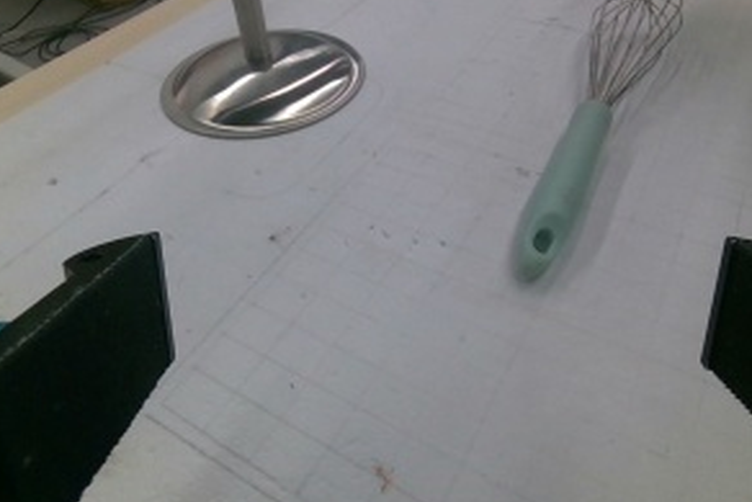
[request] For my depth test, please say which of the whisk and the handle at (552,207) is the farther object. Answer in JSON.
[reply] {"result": "whisk"}
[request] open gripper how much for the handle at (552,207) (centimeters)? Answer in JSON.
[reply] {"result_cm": 2.3}
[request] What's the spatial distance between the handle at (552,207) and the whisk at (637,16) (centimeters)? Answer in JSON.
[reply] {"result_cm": 27.4}
